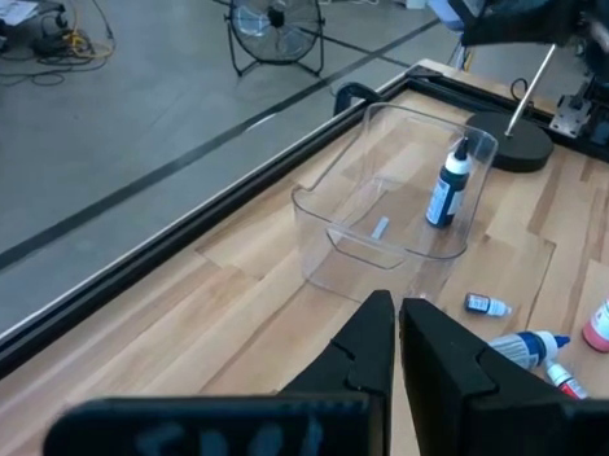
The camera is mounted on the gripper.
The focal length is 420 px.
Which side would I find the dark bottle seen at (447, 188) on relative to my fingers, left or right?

Right

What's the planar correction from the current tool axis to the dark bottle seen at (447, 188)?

3.6 in right, then 2.4 in down

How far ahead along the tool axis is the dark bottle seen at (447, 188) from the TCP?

Approximately 15.5 in

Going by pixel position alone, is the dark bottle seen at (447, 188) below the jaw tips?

No

